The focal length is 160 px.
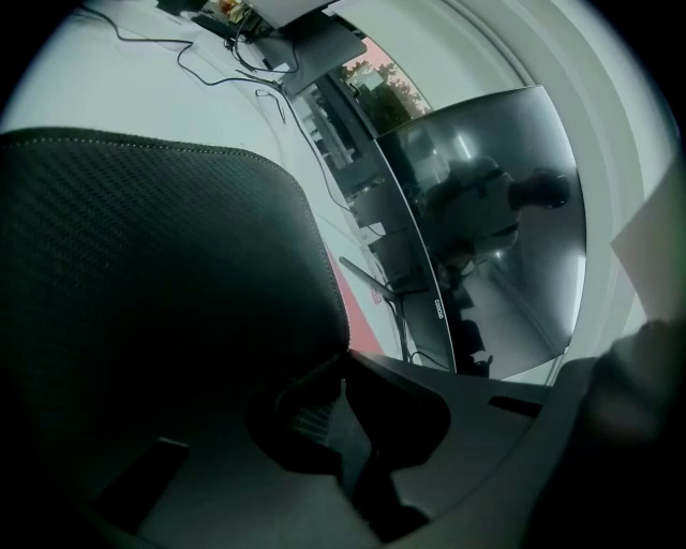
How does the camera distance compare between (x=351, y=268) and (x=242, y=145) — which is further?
(x=351, y=268)

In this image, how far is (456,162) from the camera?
18.2cm

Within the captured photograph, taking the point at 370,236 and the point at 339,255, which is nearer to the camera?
the point at 339,255

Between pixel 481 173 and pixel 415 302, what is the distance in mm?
320

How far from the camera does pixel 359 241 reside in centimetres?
35.9

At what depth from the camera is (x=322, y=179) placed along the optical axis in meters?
0.303

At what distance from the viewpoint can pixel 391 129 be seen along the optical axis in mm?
194

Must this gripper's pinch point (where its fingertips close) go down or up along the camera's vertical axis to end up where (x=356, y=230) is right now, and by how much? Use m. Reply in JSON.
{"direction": "up", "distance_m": 0.153}

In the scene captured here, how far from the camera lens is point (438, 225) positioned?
0.744 ft

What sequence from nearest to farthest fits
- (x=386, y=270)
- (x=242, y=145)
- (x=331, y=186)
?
1. (x=242, y=145)
2. (x=331, y=186)
3. (x=386, y=270)

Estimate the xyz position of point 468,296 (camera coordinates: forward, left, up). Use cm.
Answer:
(24.9, -22.7, -4.3)

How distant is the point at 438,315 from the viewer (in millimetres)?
281

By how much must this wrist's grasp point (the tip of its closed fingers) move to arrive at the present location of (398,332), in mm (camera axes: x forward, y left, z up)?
(247, -122, -88)

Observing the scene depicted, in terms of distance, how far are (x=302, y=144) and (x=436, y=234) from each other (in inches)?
12.34

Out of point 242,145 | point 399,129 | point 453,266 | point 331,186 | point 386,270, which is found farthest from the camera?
point 386,270

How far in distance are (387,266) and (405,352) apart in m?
0.209

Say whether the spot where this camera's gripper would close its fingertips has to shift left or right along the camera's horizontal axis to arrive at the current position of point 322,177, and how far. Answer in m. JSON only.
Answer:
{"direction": "left", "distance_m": 0.050}

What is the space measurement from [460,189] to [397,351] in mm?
327

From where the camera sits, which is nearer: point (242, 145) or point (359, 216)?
point (242, 145)

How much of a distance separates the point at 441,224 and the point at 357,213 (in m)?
0.210

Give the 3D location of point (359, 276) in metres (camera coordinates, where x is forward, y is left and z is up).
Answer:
(0.274, -0.029, -0.006)

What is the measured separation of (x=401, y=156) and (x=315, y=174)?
0.526 feet

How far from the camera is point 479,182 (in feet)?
0.592

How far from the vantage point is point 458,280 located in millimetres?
247

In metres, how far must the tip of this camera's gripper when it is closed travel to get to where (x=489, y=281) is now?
0.276

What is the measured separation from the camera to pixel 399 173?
21.7cm

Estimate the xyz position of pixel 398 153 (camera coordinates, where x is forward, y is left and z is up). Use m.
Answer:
(0.205, -0.083, 0.178)
